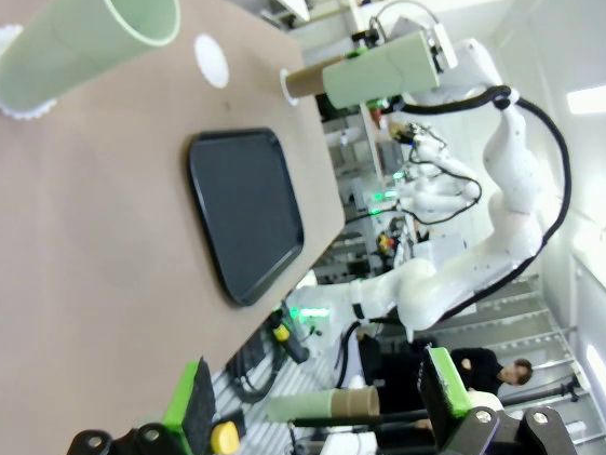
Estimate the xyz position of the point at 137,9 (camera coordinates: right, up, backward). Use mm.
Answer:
(-129, 173, -259)

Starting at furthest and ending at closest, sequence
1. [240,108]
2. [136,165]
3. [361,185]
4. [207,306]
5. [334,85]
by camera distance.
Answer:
1. [361,185]
2. [240,108]
3. [334,85]
4. [207,306]
5. [136,165]

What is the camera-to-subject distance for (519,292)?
15.035 feet

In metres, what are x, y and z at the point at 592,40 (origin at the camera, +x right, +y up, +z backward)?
(2.431, 1.543, -2.361)

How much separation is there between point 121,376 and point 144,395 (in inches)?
1.49

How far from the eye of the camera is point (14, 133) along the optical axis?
268mm

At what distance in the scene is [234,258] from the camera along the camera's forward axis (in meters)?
0.58

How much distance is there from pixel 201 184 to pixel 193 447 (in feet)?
1.51

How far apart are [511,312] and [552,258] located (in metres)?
0.84

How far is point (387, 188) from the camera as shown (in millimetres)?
2681

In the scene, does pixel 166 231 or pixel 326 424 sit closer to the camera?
pixel 166 231

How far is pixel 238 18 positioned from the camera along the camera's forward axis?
74.9 centimetres

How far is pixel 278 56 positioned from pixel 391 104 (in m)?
0.45

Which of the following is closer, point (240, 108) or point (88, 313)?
point (88, 313)

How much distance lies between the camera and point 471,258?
906 mm

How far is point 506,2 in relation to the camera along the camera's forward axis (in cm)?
326.1

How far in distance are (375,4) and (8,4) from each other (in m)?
3.83

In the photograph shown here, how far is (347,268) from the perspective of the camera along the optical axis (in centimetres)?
279.7

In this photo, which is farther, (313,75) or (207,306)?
(313,75)

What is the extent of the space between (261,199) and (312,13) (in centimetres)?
346.0

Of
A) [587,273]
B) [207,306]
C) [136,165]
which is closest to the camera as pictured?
[136,165]

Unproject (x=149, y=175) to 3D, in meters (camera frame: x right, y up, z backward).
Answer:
(-0.179, 0.061, -0.435)

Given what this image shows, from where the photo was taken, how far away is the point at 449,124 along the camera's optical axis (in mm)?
4616
